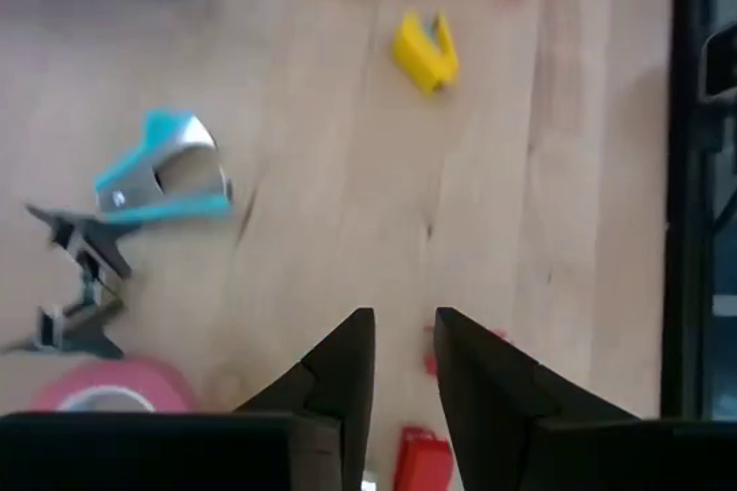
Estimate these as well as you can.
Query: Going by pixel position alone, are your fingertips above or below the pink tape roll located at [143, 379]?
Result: above
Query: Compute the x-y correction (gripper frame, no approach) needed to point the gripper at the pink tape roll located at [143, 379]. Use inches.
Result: left 3.6 inches; down 1.9 inches
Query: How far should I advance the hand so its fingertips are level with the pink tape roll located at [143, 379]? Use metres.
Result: about 0.043 metres
